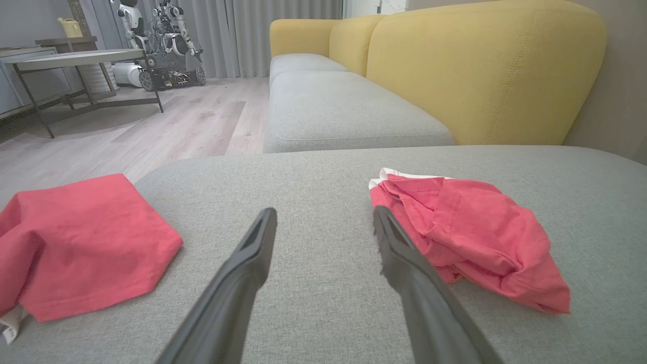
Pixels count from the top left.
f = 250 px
Q: Estimate how far from the lens the spot at pixel (514, 232) is. In mm, please. A rough figure will do.
A: Relative to the camera, the spot at pixel (514, 232) sits at a depth of 239 mm.
Q: What distance separates the spot at pixel (309, 147) from the camera? In mm, please. A rough figure will do.
A: Looking through the camera, the spot at pixel (309, 147) is about 660 mm away.
Q: Do you think the spot at pixel (341, 167) or the spot at pixel (261, 311) is closer to the camera?
A: Weighing the spot at pixel (341, 167) against the spot at pixel (261, 311) for camera distance, the nearer is the spot at pixel (261, 311).
Q: Give me the range from the camera to the spot at pixel (96, 71). In mm, please. A rough figure will do.
A: The z-distance from the camera to the spot at pixel (96, 71) is 2359 mm.
Q: depth of the spot at pixel (319, 193)
In mm, please. A rough figure will do.
A: The photo places the spot at pixel (319, 193) at a depth of 356 mm.
Q: Check whether the distance from the camera to the spot at pixel (287, 335) is below 100 mm.
A: no
